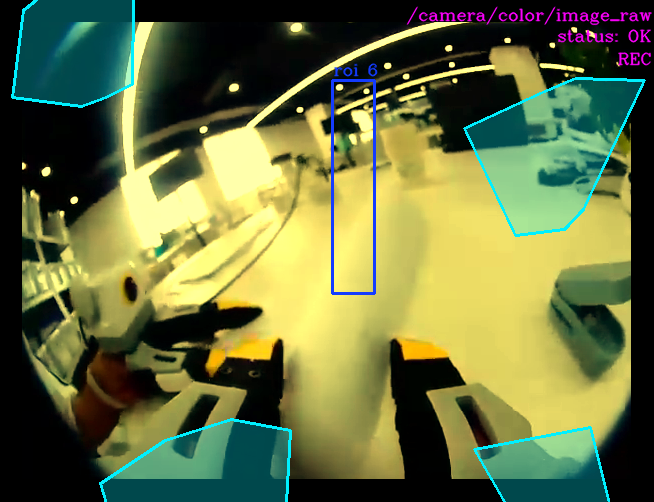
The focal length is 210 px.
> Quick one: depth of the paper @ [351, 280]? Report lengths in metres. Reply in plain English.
Roughly 0.21 m.
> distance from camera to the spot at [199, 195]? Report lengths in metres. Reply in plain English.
The spot at [199, 195] sits about 3.95 m away.
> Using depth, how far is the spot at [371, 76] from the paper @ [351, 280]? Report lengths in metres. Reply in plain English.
It's about 6.23 m.
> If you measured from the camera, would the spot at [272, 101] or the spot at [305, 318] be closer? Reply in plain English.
The spot at [305, 318], by the look of it.
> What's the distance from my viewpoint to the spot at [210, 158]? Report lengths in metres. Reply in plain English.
Around 4.08 m.
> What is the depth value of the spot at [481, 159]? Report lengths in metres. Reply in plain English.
Somewhere near 0.40 m.
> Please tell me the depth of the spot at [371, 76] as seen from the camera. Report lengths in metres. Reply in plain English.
Its depth is about 4.17 m.
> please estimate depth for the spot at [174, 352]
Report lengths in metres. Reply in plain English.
Around 0.13 m.
